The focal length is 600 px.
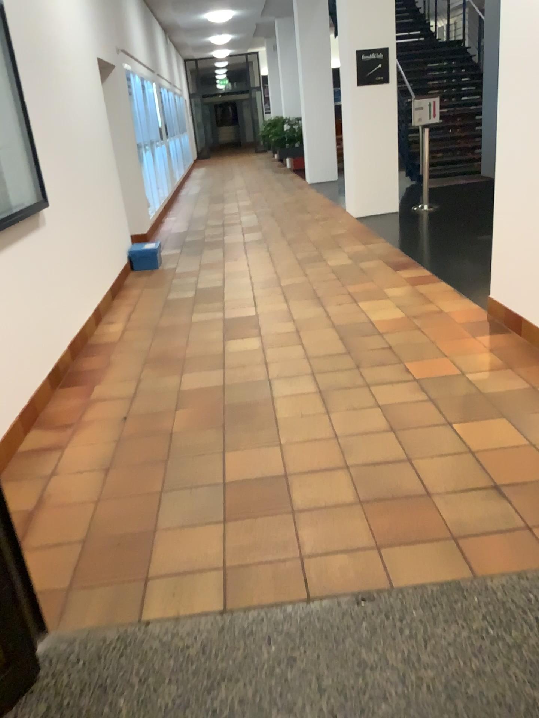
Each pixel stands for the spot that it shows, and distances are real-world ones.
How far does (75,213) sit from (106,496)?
2.64 meters

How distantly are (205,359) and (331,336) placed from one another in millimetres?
817

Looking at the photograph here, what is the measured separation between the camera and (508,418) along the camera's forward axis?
8.63 ft

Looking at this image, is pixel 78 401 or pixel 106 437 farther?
pixel 78 401

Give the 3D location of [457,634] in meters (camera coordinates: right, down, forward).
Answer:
(0.51, 0.76, 1.61)

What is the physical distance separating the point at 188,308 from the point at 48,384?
59.1 inches

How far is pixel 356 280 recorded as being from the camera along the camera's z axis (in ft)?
16.3

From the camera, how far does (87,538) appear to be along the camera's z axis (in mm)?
2160

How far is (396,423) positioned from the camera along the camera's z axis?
270 centimetres

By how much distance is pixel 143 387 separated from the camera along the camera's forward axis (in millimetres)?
3396

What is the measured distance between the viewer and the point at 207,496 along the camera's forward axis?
233 cm

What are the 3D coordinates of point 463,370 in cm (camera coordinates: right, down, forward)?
(102, 10, 313)

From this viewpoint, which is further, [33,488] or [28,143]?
[28,143]

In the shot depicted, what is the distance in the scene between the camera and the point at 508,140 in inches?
133

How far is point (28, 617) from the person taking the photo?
5.48 ft

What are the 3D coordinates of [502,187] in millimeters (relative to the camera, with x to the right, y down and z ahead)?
(1386, -967, 3539)

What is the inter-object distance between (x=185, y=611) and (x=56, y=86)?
12.7ft

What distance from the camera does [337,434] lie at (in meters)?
2.67

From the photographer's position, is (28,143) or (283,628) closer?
(283,628)

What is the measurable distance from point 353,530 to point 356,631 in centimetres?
43

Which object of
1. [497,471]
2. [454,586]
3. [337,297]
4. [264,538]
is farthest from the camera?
[337,297]

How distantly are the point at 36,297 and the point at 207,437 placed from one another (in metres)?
1.36

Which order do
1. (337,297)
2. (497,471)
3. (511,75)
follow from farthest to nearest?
(337,297) → (511,75) → (497,471)
